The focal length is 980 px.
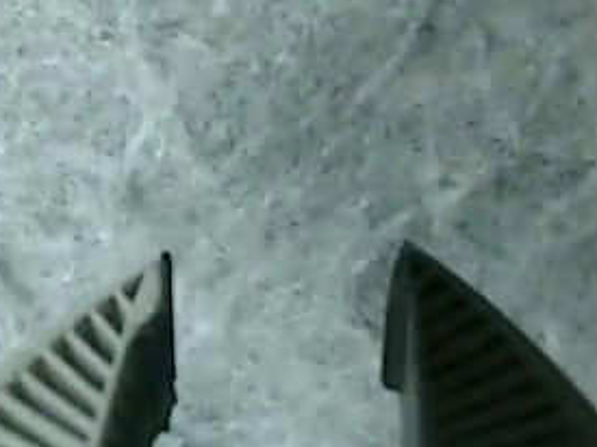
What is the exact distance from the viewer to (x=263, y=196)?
15.7cm

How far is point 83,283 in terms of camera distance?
160 millimetres

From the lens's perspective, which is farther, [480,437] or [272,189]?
[272,189]

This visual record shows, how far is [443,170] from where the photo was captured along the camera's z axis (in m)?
0.155

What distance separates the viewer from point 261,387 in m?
0.160

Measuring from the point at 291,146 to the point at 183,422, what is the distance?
49 millimetres

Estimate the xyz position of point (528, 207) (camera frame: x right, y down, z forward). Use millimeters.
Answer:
(36, -3, 156)

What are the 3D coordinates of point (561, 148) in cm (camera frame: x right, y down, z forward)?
(4.1, -1.2, 15.5)

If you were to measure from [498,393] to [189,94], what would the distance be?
0.073 metres

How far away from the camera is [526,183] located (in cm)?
15.5

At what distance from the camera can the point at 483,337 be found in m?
0.116

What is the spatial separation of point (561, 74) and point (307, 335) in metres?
0.058

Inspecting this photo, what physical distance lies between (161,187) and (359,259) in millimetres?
34

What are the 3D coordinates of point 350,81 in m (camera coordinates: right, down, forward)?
(0.008, -0.023, 0.154)

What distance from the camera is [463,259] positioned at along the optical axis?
157mm

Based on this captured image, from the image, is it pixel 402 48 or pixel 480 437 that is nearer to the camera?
pixel 480 437

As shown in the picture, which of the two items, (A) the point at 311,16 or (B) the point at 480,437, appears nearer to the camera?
(B) the point at 480,437

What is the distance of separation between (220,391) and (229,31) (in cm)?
5.8

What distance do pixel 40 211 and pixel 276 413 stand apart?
5.1 cm

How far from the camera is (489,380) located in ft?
0.359

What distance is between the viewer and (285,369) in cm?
16.0
